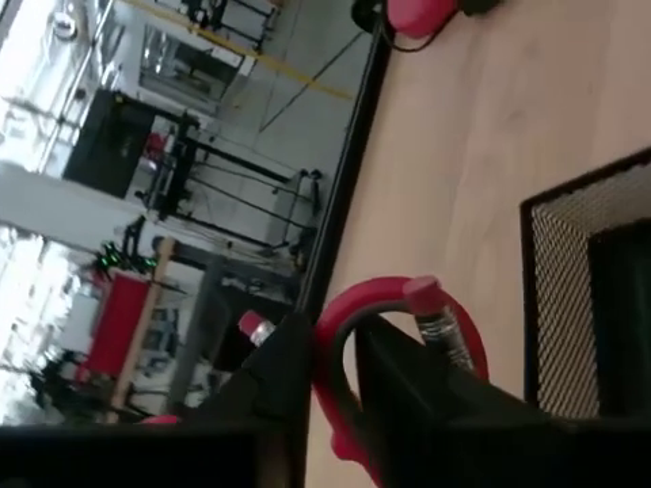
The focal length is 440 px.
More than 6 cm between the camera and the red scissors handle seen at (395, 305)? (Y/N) Y
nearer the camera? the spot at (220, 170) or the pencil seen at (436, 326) the pencil seen at (436, 326)
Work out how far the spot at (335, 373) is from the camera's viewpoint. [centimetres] 9.7 cm
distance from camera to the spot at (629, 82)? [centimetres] 23.0 cm
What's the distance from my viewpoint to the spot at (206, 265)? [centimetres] 272.2 cm
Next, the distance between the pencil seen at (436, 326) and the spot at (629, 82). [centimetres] 21.1 cm
